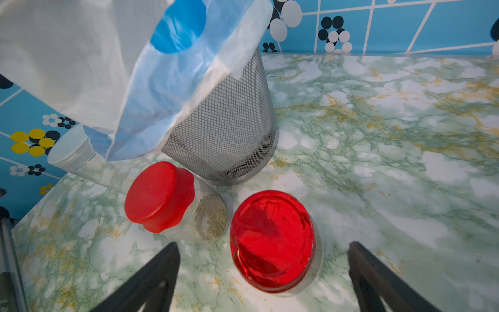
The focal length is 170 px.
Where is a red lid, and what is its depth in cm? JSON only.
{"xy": [273, 245], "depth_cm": 12.6}
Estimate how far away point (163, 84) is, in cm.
9.6
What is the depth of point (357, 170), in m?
0.265
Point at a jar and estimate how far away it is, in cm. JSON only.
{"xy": [179, 208], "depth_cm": 18.5}
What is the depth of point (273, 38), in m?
0.507
